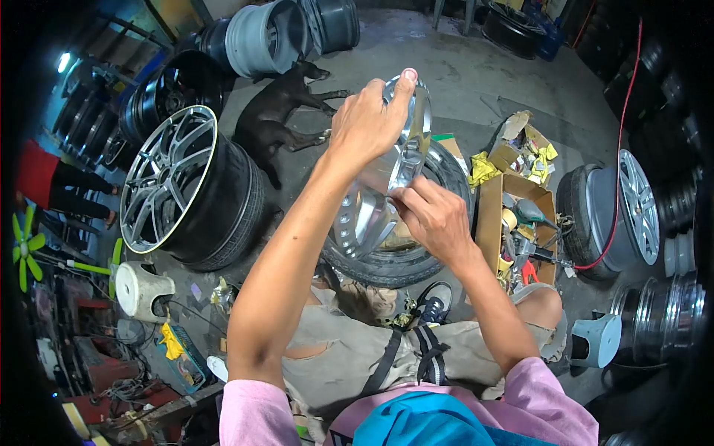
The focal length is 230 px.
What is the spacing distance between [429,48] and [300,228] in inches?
57.81

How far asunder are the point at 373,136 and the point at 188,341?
1097mm

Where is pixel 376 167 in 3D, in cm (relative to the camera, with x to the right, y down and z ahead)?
(2.1, -10.4, 35.8)

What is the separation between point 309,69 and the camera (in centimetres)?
96.5

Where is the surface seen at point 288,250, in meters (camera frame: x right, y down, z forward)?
(-0.067, 0.017, 0.198)

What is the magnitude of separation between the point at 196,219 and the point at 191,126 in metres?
0.371

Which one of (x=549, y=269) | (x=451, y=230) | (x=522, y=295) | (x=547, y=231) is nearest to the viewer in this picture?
(x=451, y=230)

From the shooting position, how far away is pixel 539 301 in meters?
0.357

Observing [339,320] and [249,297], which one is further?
[339,320]

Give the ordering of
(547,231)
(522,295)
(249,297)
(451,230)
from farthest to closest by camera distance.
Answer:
(547,231) > (522,295) > (451,230) > (249,297)

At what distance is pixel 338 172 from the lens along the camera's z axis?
20.4 cm

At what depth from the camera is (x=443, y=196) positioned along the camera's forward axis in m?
0.284

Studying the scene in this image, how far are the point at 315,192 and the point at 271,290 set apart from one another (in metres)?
0.098

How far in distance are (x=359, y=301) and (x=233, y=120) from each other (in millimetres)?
1089

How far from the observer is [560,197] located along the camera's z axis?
72.9 centimetres

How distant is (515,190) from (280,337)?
91.5cm

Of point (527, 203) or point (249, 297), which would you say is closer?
point (249, 297)

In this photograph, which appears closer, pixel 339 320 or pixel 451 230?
pixel 451 230

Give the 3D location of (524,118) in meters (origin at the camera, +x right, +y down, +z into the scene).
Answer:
(0.720, -0.507, 0.738)

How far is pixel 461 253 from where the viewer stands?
0.996 ft

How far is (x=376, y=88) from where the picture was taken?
231 mm

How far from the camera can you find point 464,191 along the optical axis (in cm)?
66.5

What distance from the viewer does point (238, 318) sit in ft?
0.618
